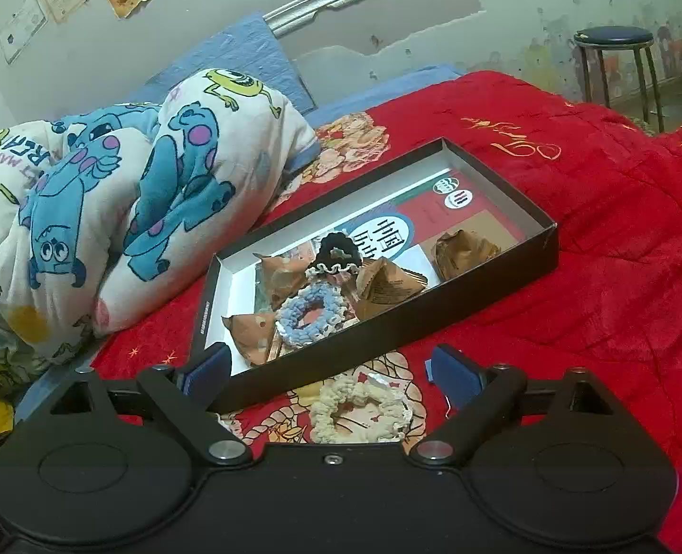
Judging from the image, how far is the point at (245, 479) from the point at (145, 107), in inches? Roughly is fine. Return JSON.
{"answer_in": 29}
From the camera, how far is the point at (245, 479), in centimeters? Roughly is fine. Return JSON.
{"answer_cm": 5}
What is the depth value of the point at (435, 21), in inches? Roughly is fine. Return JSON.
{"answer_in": 36}
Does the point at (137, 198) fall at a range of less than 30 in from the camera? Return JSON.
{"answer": true}
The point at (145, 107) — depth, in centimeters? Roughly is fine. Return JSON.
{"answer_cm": 57}
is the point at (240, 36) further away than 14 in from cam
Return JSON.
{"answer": true}
